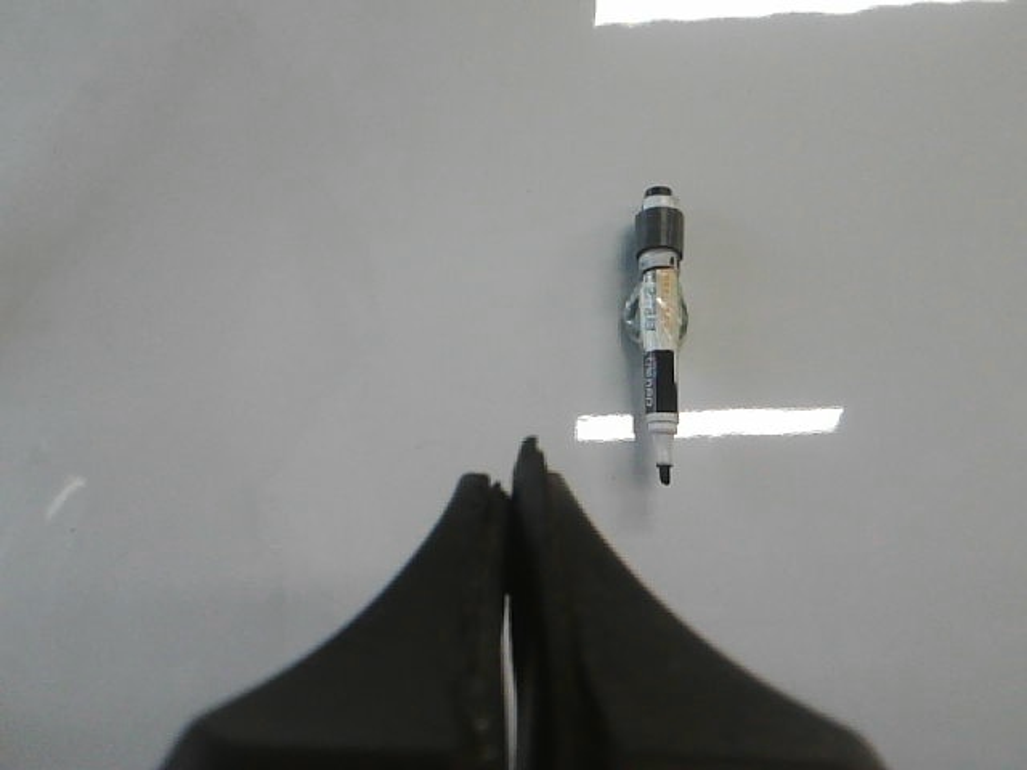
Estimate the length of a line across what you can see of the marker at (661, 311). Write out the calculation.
Actual size ≈ 13.5 cm
Opposite edges: (657, 186), (667, 483)
Size in pixels = √((667 − 657)² + (483 − 186)²) = 297 px
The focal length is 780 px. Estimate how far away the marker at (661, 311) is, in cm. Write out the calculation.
Distance = focal length × actual size / size in pixels = 780 × 13.5 / 297 = 35.5 cm
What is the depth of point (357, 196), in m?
0.387
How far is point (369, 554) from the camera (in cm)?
35.8
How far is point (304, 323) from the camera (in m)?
0.377
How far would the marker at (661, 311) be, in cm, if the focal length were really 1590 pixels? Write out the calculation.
Distance = focal length × actual size / size in pixels = 1590 × 13.5 / 297 = 72.3 cm
